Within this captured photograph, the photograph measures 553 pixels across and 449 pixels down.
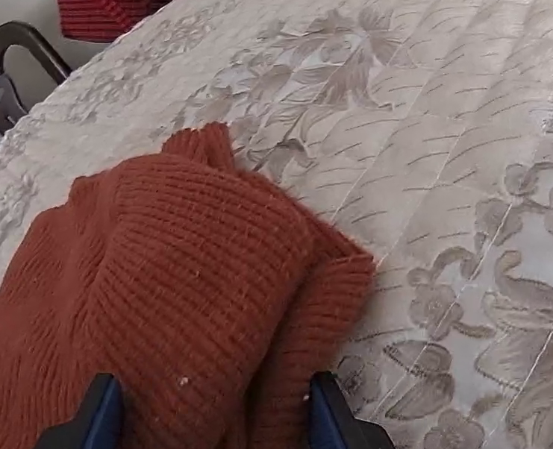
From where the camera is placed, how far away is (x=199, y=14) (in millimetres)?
451

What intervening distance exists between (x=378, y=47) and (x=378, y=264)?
13.0cm

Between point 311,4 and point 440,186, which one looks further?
point 311,4

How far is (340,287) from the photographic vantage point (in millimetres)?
127

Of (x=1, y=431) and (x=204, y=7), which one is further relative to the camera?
(x=204, y=7)

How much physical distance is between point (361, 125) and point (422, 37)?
0.213ft

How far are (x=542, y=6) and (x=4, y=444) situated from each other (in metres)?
0.288

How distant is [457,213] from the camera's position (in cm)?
13.7

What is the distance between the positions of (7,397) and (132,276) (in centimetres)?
7.5

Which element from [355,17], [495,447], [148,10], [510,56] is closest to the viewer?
[495,447]

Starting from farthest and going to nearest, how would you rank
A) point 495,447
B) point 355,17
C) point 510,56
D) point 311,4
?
1. point 311,4
2. point 355,17
3. point 510,56
4. point 495,447

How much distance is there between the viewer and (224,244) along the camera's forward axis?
0.129 metres

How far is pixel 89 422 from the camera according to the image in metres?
0.086

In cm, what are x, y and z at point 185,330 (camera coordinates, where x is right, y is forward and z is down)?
(-2.3, 11.3, 2.7)

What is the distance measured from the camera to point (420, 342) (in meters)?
0.118

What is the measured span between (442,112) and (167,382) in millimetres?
138

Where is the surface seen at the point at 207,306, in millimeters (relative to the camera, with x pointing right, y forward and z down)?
(-18, 117, 21)

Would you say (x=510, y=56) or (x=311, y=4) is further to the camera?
(x=311, y=4)

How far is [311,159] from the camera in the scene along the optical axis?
193 mm

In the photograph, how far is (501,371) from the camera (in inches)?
3.95

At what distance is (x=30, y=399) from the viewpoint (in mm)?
131

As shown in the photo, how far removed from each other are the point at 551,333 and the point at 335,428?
0.196ft

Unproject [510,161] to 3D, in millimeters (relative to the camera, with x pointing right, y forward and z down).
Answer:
(77, 137, -22)
